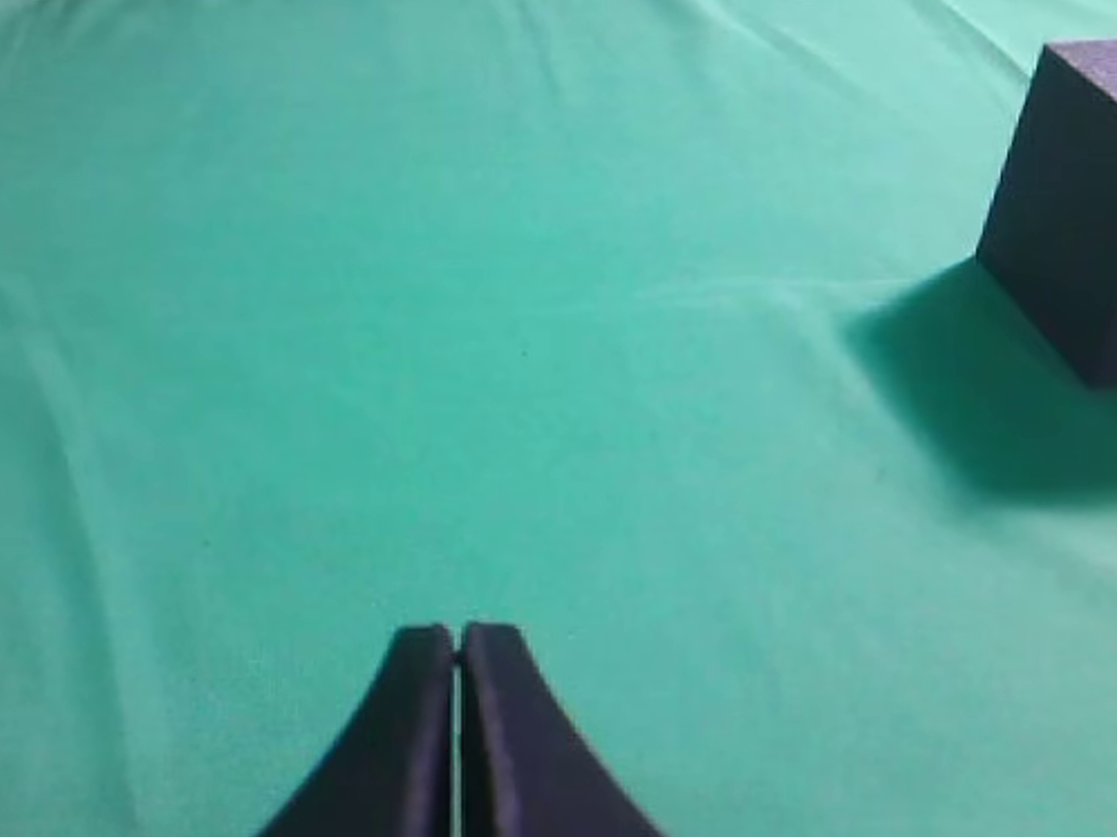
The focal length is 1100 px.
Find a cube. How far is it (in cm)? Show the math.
Pixel: (1086, 195)
Endpoints: (1066, 41), (1066, 361)
Size in pixels = 361 - 41 = 320 px
True size ≈ 9.9 cm
Depth = focal length × true size / size in pixels = 1100 × 9.9 / 320 = 34.0 cm
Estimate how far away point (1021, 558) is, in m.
0.288
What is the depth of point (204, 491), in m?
0.329
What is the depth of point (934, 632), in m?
0.272
